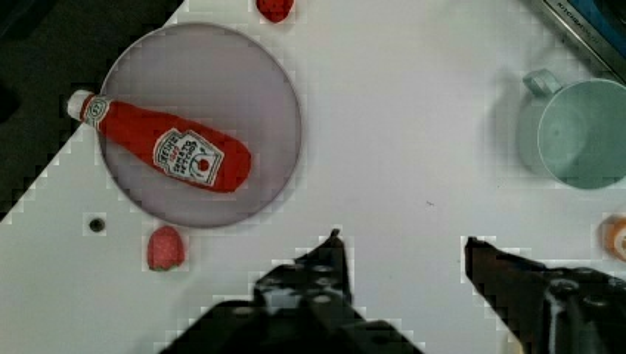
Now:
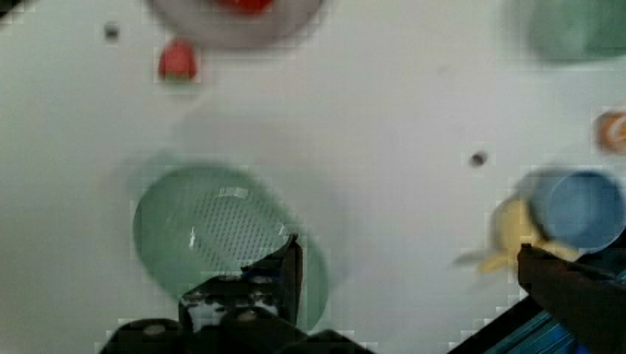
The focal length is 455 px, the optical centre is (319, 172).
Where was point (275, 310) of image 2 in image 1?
on the gripper
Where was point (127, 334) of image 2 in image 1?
on the gripper
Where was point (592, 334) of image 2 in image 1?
on the gripper
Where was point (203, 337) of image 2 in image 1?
on the gripper
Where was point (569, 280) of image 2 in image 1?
on the gripper
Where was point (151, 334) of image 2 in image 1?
on the gripper
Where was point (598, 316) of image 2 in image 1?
on the gripper
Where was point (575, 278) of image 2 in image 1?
on the gripper
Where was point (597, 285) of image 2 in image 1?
on the gripper
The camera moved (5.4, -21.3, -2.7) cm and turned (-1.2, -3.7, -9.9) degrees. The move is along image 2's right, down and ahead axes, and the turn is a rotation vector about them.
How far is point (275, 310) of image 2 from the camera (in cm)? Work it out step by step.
Match in image 1: it moves with the camera, so can't triangulate
Estimated depth ~ 10.9 cm
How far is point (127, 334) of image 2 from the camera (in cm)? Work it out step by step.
Match in image 1: it moves with the camera, so can't triangulate
Estimated depth ~ 9.1 cm
